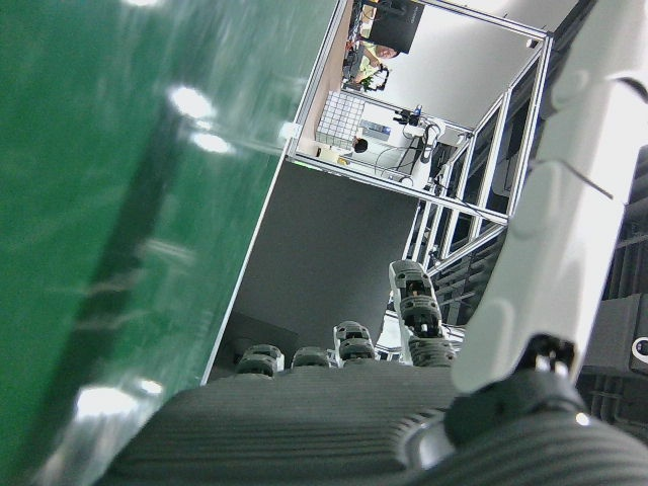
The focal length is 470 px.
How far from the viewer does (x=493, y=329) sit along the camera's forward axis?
7.5 centimetres

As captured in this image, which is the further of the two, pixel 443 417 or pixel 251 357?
pixel 251 357

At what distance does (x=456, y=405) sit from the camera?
7.8 cm

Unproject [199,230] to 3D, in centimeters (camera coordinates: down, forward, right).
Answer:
(-0.5, 14.9, -4.0)

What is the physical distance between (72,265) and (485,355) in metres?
0.07

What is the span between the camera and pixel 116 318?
0.333ft

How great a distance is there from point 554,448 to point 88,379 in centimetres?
8.6

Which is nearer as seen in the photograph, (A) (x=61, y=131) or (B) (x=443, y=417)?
(A) (x=61, y=131)

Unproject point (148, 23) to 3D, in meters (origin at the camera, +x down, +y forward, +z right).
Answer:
(-0.035, 0.073, -0.028)

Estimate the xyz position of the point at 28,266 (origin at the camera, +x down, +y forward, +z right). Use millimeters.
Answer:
(3, 63, -40)

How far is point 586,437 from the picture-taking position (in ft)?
0.21

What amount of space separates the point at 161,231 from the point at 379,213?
482 millimetres

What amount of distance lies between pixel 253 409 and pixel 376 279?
504 mm

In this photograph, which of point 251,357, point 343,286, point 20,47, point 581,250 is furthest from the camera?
point 343,286

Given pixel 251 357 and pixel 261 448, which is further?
pixel 251 357

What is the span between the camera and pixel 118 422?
0.13m

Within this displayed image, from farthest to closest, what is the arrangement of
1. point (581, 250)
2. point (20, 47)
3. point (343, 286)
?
point (343, 286) → point (581, 250) → point (20, 47)

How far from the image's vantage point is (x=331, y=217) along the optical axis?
23.16 inches

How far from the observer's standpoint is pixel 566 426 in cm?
6.4

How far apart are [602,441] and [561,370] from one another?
1.1cm

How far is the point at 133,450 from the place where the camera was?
0.257ft

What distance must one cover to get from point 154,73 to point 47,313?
43 mm

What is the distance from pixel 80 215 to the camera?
0.07 metres
